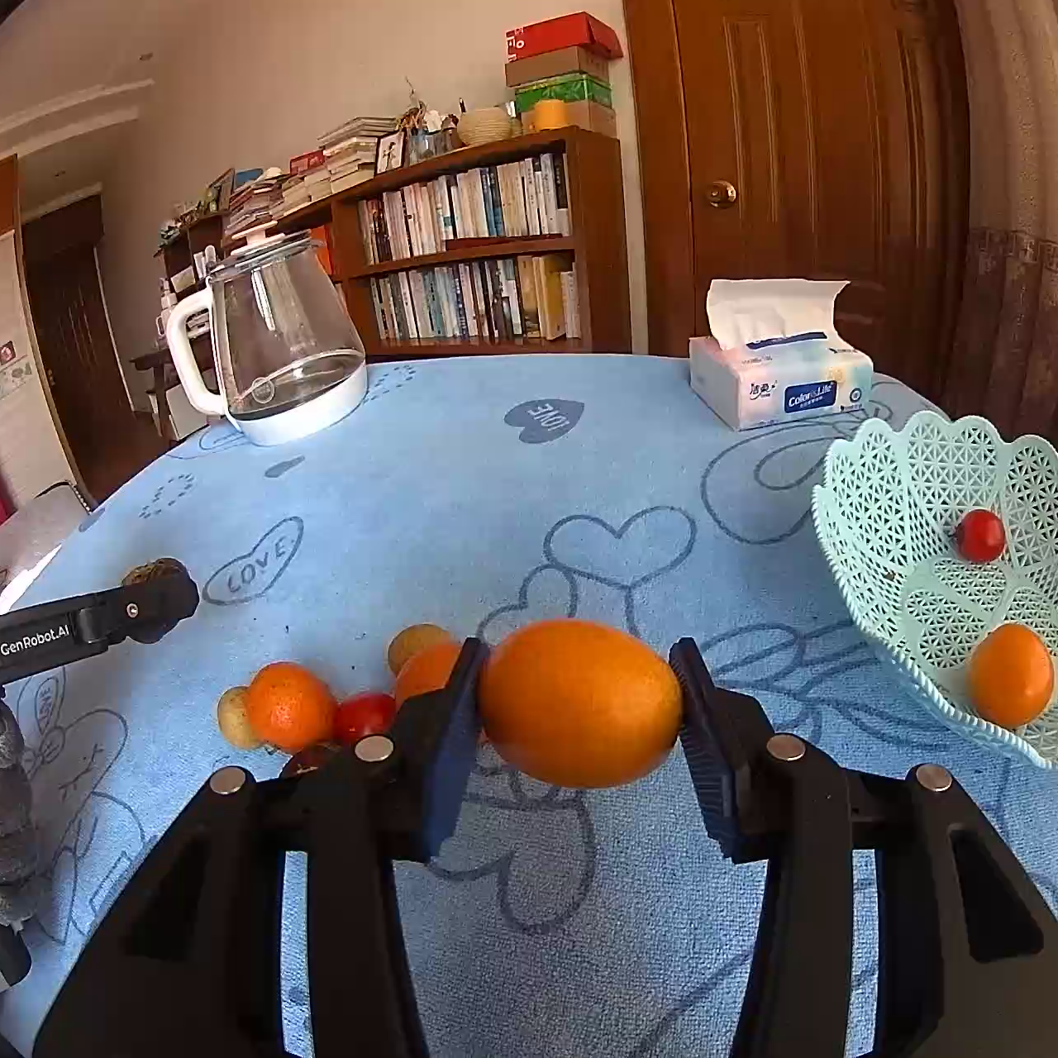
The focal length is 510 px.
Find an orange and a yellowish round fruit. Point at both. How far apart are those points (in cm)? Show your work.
Orange: at (579, 702), depth ≈ 9.2 cm
Yellowish round fruit: at (234, 718), depth ≈ 15.9 cm
Difference in the image plane ≈ 14.4 cm
Depth difference = 15.9 - 9.2 = 6.7 cm
Distance = √(difference in the image plane² + depth difference²) = √(14.4² + 6.7²) = 15.9 cm
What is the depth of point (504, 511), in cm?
28.7
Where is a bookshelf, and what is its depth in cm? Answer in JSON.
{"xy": [482, 257], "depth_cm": 116.0}
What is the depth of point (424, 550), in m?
0.27
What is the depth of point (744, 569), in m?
0.23
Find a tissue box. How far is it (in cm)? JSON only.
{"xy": [779, 378], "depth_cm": 32.6}
